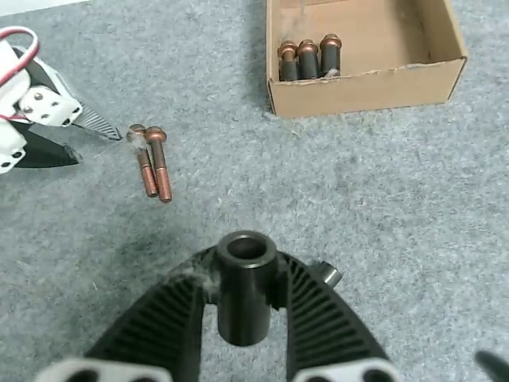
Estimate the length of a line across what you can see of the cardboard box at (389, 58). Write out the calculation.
Actual size ≈ 15.8 cm
Endpoints: (266, 58), (466, 58)
Size in the image = 466 - 266 = 200 px
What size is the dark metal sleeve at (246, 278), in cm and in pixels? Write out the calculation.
Actual size ≈ 3.9 cm
Endpoints: (246, 231), (248, 345)
Size in the image = sqrt((248 - 246)^2 + (345 - 231)^2) = 114 px
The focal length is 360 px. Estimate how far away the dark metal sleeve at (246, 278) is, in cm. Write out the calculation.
Depth = focal length * actual size / size in the image = 360 * 3.9 / 114 = 12.3 cm
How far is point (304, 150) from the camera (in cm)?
31.4
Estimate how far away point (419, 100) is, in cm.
31.5
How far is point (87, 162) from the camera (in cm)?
33.6
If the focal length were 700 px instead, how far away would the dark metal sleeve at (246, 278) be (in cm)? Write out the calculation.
Depth = focal length * actual size / size in the image = 700 * 3.9 / 114 = 23.9 cm
